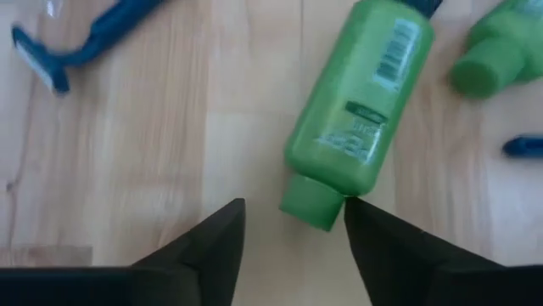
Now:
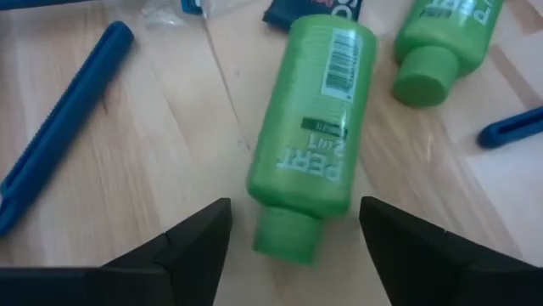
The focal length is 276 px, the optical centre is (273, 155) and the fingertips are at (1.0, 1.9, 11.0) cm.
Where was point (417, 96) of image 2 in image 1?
[471, 83]
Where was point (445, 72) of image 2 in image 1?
[507, 67]
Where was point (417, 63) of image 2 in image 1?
[485, 52]
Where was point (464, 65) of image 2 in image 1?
[527, 69]
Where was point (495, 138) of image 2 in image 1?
[521, 150]
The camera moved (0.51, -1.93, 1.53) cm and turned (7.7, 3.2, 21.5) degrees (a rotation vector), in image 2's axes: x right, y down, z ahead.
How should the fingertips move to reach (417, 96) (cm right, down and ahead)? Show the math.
Match in image 1: (471, 83)
Lens distortion: small
Without the rotation = (471, 83) rotated by (-7.7, -3.2, -21.5) degrees = (411, 63)
Parallax in y = 63 − 96 = -33 px
Pixels from centre = 63 − 155 = -92 px
Depth = (focal length × move down − pixels from centre × move ahead) / parallax = (276 × (-1.93) − (-92) × 1.53) / (-33) = (-532.68 − (-140.76)) / (-33) = -391.92 / (-33) = 11.9 cm
Right of the camera = (x − centre x) × depth / focal length = (417 − 273) × 11.9 / 276 = 6.2 cm
Down from the camera = (y − centre y) × depth / focal length = (96 − 155) × 11.9 / 276 = -2.5 cm
Offset = (right, down, depth) − fingertips = (6.2, -2.5, 11.9) − (1.0, 1.9, 11.0) = (5.2, -4.4, 0.9) cm
Would the fingertips close on that exact spot? no
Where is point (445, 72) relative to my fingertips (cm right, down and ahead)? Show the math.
Match in image 1: (507, 67)
Lens distortion: small
Without the rotation = (507, 67) rotated by (-7.7, -3.2, -21.5) degrees = (434, 39)
Parallax in y = 39 − 72 = -33 px
Pixels from centre = 39 − 155 = -116 px
Depth = (focal length × move down − pixels from centre × move ahead) / parallax = (276 × (-1.93) − (-116) × 1.53) / (-33) = (-532.68 − (-177.48)) / (-33) = -355.2 / (-33) = 10.8 cm
Right of the camera = (x − centre x) × depth / focal length = (445 − 273) × 10.8 / 276 = 6.7 cm
Down from the camera = (y − centre y) × depth / focal length = (72 − 155) × 10.8 / 276 = -3.2 cm
Offset = (right, down, depth) − fingertips = (6.7, -3.2, 10.8) − (1.0, 1.9, 11.0) = (5.7, -5.1, -0.2) cm
Would the fingertips close on that exact spot? no
